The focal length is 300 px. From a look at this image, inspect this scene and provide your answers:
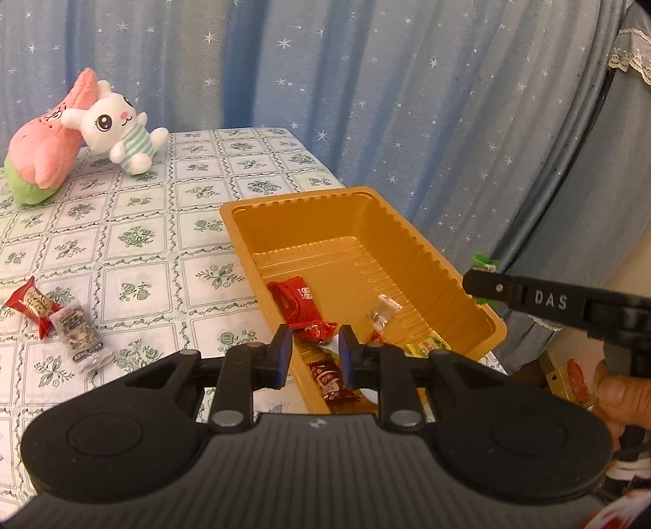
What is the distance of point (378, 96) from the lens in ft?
2.330

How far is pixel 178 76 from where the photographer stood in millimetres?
550

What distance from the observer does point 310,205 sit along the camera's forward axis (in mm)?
369

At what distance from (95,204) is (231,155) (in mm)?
270

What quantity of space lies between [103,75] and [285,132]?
504mm

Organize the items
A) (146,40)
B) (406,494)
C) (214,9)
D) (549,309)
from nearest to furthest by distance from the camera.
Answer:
1. (406,494)
2. (549,309)
3. (214,9)
4. (146,40)

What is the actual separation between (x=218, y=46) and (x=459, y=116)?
72.5 cm

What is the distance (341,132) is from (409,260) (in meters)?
0.570

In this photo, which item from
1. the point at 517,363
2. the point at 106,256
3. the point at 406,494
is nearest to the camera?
the point at 406,494

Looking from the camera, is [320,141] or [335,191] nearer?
[335,191]

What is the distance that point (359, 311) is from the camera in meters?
0.331

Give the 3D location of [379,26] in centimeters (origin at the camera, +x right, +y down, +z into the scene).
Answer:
(15.3, -56.7, 57.8)

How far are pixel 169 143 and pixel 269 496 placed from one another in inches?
25.46

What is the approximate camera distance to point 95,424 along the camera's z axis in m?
0.047

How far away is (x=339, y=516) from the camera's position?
0.035m

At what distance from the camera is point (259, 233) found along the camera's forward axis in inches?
13.78

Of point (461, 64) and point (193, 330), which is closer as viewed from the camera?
point (193, 330)

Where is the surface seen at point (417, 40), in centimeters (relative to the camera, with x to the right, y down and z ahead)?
(25.2, -54.8, 59.7)

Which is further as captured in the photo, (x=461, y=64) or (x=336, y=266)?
(x=461, y=64)

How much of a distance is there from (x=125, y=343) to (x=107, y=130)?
1.098ft

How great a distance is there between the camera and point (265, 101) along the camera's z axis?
0.684m

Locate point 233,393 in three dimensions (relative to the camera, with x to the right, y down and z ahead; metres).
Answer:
(-0.021, 0.035, 0.070)

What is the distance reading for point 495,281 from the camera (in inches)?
6.47
